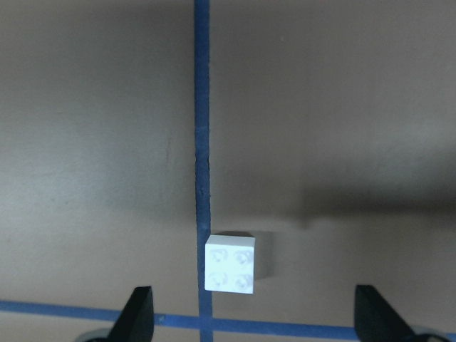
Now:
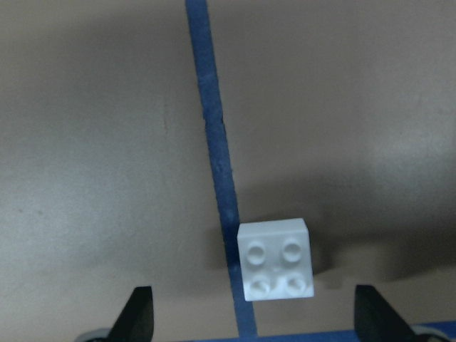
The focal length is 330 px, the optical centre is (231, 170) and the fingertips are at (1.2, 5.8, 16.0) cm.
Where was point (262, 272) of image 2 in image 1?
[220, 271]
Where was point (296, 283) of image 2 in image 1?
[242, 283]
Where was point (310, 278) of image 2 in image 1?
[251, 280]
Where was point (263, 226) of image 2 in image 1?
[225, 239]
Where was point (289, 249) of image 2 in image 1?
[239, 257]
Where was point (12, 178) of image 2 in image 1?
[50, 175]
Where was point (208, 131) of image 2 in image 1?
[197, 166]
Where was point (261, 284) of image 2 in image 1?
[218, 280]
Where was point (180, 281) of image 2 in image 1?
[162, 269]
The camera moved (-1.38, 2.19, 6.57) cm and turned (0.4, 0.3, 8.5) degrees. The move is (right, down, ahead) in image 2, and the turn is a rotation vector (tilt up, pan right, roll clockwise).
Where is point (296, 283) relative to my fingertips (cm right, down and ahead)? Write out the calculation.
Match in image 1: (242, 283)
Lens distortion: small
With the camera's turn undone = (242, 283) rotated by (-0.4, -0.3, -8.5) degrees = (257, 283)
Shift in x = 257 − 296 = -39 px
Pixels from centre = 257 − 231 = 26 px
Depth = (focal length × move right − pixels from centre × move ahead) / shift = (330 × (-1.38) − 26 × 6.57) / (-39) = (-455.4 − 170.82) / (-39) = -626.22 / (-39) = 16.1 cm
Right of the camera = (x − centre x) × depth / focal length = (296 − 231) × 16.1 / 330 = 3.2 cm
Down from the camera = (y − centre y) × depth / focal length = (283 − 170) × 16.1 / 330 = 5.5 cm
Offset = (right, down, depth) − fingertips = (3.2, 5.5, 16.1) − (1.2, 5.8, 16.0) = (2.0, -0.3, 0.1) cm
Is that point where the fingertips would close? maybe
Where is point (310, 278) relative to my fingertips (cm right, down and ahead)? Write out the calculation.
Match in image 1: (251, 280)
Lens distortion: small
With the camera's turn undone = (251, 280) rotated by (-0.4, -0.3, -8.5) degrees = (266, 278)
Shift in x = 266 − 310 = -44 px
Pixels from centre = 266 − 231 = 35 px
Depth = (focal length × move right − pixels from centre × move ahead) / shift = (330 × (-1.38) − 35 × 6.57) / (-44) = (-455.4 − 229.95) / (-44) = -685.35 / (-44) = 15.6 cm
Right of the camera = (x − centre x) × depth / focal length = (310 − 231) × 15.6 / 330 = 3.7 cm
Down from the camera = (y − centre y) × depth / focal length = (278 − 170) × 15.6 / 330 = 5.1 cm
Offset = (right, down, depth) − fingertips = (3.7, 5.1, 15.6) − (1.2, 5.8, 16.0) = (2.5, -0.7, -0.4) cm
Is that point where the fingertips would close? maybe
